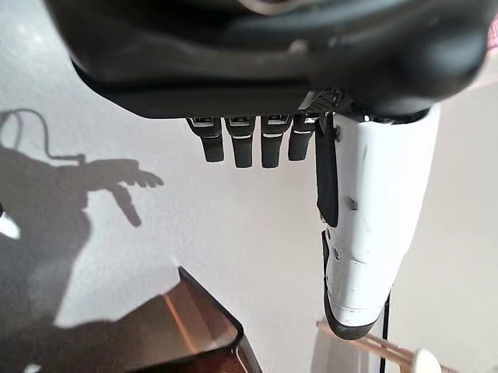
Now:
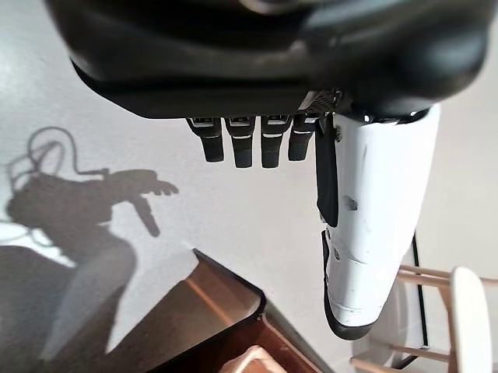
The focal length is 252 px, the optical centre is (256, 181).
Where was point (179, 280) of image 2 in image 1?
[157, 293]
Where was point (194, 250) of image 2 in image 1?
[178, 267]
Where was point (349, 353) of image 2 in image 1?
out of view
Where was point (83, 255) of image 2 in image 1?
[79, 246]
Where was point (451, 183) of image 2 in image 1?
[431, 263]
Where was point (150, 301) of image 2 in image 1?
[125, 307]
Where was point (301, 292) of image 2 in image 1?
[268, 336]
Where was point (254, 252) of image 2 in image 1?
[233, 285]
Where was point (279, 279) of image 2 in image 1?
[250, 317]
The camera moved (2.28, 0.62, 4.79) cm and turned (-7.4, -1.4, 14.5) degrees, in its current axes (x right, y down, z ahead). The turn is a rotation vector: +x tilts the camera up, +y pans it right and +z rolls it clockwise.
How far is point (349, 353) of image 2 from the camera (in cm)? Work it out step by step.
Same point in image 1: out of view, so can't triangulate
Depth ~ 86.5 cm
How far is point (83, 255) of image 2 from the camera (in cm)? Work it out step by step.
Same point in image 1: (79, 246)
Lens distortion: small
Corrected for the turn = (79, 246) rotated by (7.4, 1.4, -14.5) degrees = (111, 251)
Parallax in x = 111 - 83 = 28 px
Pixels from centre = 111 - 256 = -145 px
Depth = (focal length * move right - pixels from centre * move ahead) / parallax = (252 * 2.28 - (-145) * 4.79) / 28 = (574.56 - (-694.55)) / 28 = 1269.11 / 28 = 45.3 cm
